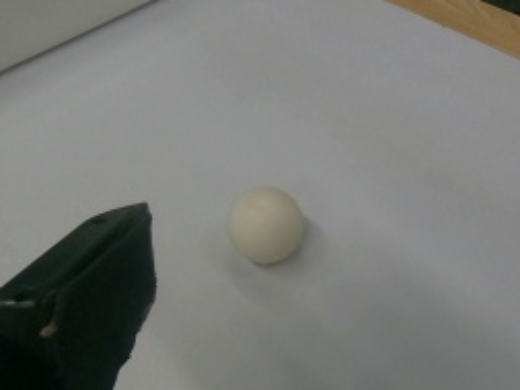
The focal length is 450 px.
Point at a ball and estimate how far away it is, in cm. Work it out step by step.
Pixel: (264, 226)
Opposite edges: (239, 198), (293, 251)
Size in pixels = sqrt((293 - 239)^2 + (251 - 198)^2) = 76 px
Real size ≈ 3.8 cm
Depth = focal length * real size / size in pixels = 450 * 3.8 / 76 = 22.5 cm
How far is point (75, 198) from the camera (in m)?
0.273
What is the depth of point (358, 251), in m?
0.252
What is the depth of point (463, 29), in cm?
41.0
